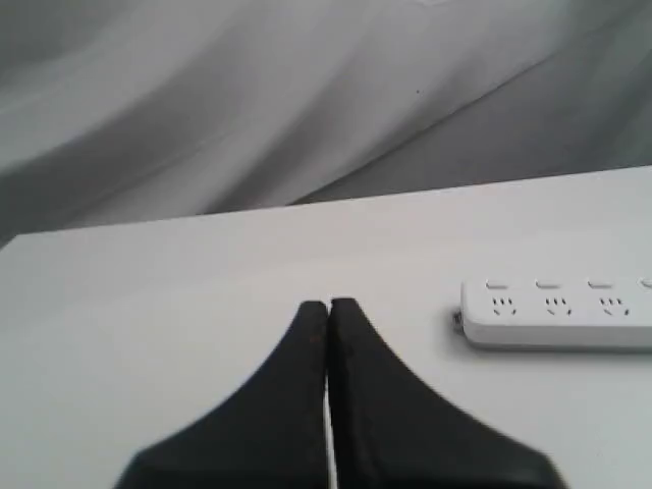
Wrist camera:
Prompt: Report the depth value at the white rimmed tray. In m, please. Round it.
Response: not in view

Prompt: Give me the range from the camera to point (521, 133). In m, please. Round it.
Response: ~1.06 meters

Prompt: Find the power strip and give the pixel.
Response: (554, 315)

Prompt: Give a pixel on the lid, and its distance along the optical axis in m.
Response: not visible

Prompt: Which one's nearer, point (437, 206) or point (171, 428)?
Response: point (171, 428)

